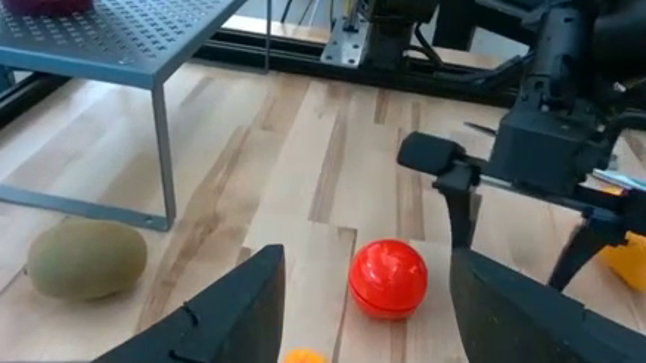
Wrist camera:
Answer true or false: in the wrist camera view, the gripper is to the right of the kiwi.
True.

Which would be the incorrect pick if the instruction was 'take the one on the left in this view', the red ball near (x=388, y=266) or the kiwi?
The red ball.

